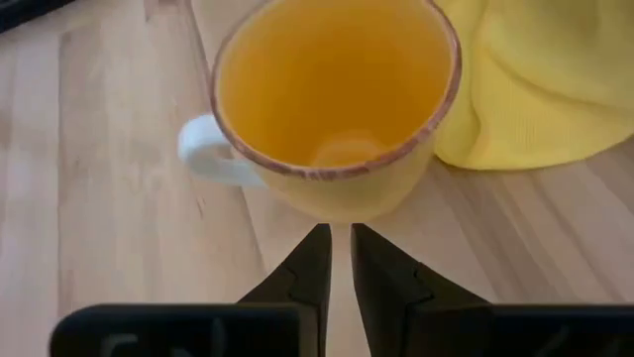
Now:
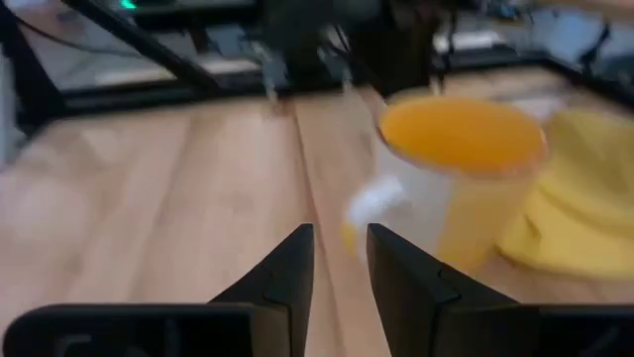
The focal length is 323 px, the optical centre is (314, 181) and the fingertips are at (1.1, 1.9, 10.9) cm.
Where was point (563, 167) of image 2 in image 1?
[516, 8]
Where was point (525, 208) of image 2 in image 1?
[469, 85]
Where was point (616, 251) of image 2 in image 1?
[565, 129]
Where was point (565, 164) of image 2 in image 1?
[519, 4]
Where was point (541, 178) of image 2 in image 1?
[486, 27]
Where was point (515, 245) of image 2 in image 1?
[454, 148]
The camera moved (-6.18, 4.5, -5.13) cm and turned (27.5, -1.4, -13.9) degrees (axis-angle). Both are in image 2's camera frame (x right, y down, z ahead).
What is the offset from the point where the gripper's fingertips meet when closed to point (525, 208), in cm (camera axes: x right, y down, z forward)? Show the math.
In image 1: (469, 85)
Lens distortion: small
With the camera's turn undone = (469, 85) rotated by (-27.5, 1.4, 13.9) degrees = (479, 284)
Disparity in y = 284 - 208 = 76 px
Pixels from centre = 284 - 181 = 103 px
Depth = (focal length * move down - pixels from centre * move ahead) / disparity = (323 * 4.5 - 103 * (-5.13)) / 76 = (1453.5 - (-528.39)) / 76 = 1981.89 / 76 = 26.1 cm
Right of the camera: about 17.3 cm
Down from the camera: about 2.3 cm
From the fingertips = (right, down, depth) - fingertips = (17.3, 2.3, 26.1) - (1.1, 1.9, 10.9) = (16.2, 0.4, 15.2) cm
If I closed now, would that point be between the fingertips? no
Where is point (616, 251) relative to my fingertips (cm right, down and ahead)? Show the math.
In image 1: (565, 129)
Lens distortion: small
With the camera's turn undone = (565, 129) rotated by (-27.5, 1.4, 13.9) degrees = (587, 360)
Disparity in y = 360 - 251 = 109 px
Pixels from centre = 360 - 181 = 179 px
Depth = (focal length * move down - pixels from centre * move ahead) / disparity = (323 * 4.5 - 179 * (-5.13)) / 109 = (1453.5 - (-918.27)) / 109 = 2371.77 / 109 = 21.8 cm
Right of the camera: about 20.7 cm
Down from the camera: about 4.8 cm
From the fingertips = (right, down, depth) - fingertips = (20.7, 4.8, 21.8) - (1.1, 1.9, 10.9) = (19.6, 2.9, 10.9) cm
If I closed now, would that point be between the fingertips? no
